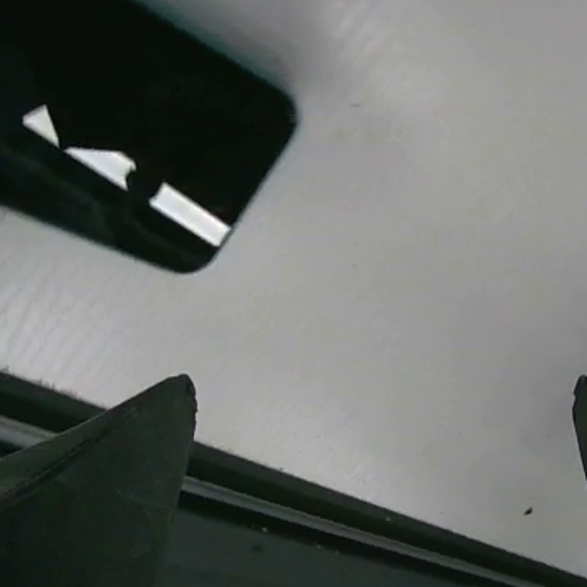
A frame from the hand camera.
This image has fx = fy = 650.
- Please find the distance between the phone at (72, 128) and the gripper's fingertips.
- roughly 11.5 cm
